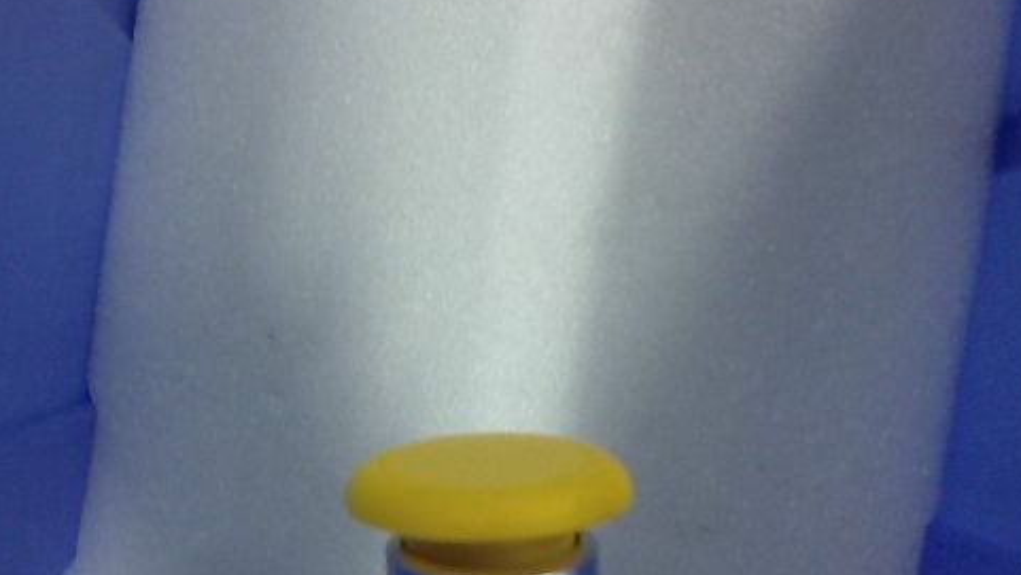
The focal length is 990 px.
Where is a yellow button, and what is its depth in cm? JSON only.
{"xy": [468, 489], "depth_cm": 14.3}
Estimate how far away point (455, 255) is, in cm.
19.9
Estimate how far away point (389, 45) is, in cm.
19.7
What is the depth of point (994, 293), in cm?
19.5
